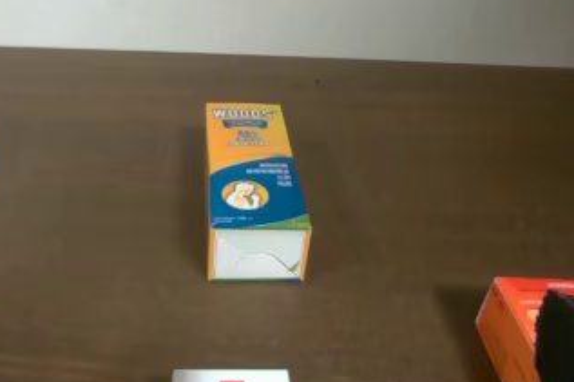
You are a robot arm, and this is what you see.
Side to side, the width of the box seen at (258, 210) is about 5 cm.
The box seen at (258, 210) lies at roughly 33 cm from the camera.
